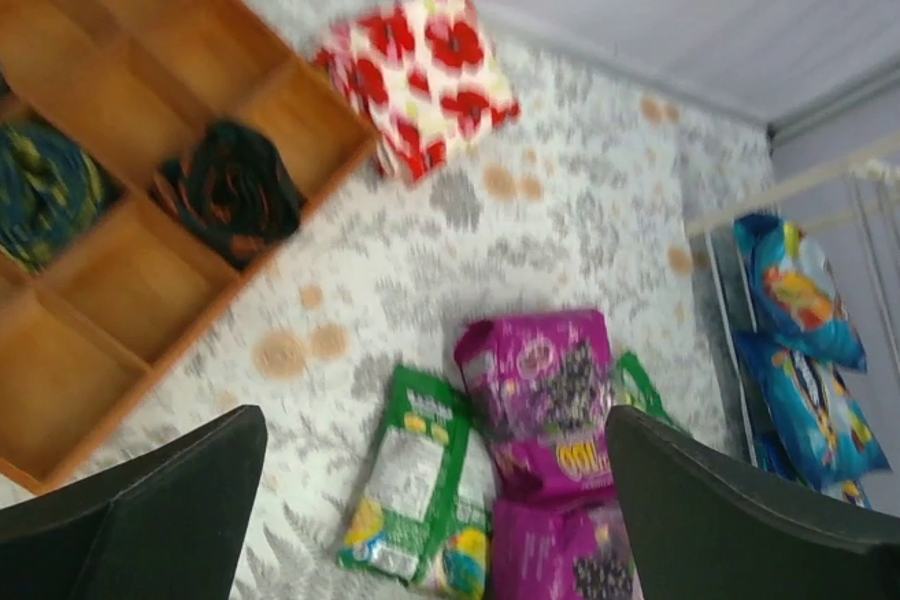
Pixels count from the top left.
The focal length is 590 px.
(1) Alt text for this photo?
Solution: A robot gripper hovers over colourful packets on a table, beside a wooden tray with compartments and a white rack.
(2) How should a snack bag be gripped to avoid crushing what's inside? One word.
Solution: Gently
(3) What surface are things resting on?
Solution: A white surface with a grey and tan floral pattern
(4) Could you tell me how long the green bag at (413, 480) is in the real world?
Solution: It comes to about 15.3 centimeters.
